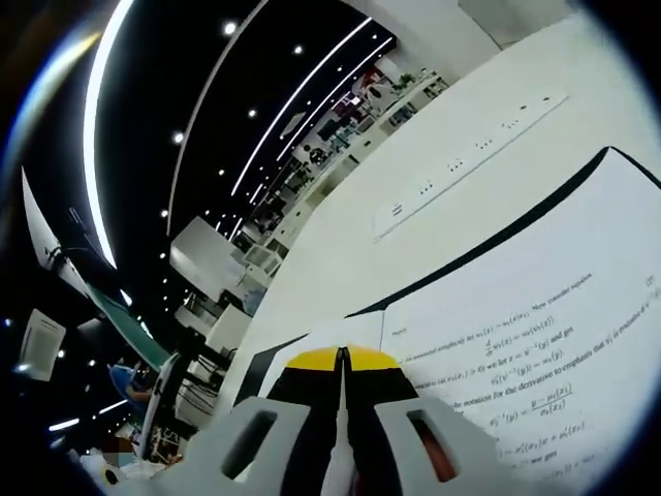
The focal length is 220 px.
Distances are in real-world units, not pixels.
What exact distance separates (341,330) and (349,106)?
16.627 feet

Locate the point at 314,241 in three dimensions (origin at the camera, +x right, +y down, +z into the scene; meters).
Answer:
(-0.065, -0.031, 0.585)

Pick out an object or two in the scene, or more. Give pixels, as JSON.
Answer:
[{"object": "printed page", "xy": [516, 362]}]

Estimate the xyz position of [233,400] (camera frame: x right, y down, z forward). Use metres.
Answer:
(-0.194, 0.274, 0.303)

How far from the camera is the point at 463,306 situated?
4.27 inches

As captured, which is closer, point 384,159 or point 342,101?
point 384,159

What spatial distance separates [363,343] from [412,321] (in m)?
0.048

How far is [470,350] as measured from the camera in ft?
0.289

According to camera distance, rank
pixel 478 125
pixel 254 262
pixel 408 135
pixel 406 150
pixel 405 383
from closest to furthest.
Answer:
pixel 405 383 → pixel 478 125 → pixel 406 150 → pixel 408 135 → pixel 254 262

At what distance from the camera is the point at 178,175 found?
8.423 feet

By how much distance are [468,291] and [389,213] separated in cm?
20.3

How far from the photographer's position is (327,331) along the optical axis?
22.4cm

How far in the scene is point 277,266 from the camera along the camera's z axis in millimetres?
3145

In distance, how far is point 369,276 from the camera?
9.19 inches

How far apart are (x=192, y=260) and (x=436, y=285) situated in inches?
180.41

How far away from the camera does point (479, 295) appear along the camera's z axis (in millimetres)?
102

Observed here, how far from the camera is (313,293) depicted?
0.333 m

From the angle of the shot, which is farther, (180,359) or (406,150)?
(406,150)
